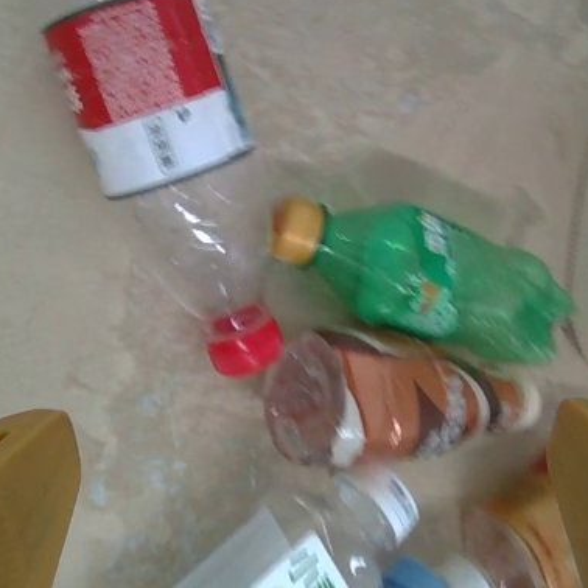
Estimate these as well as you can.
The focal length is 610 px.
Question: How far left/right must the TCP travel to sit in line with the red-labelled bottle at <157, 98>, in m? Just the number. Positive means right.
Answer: -0.053

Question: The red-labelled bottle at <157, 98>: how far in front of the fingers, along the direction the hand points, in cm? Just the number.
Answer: 13.8

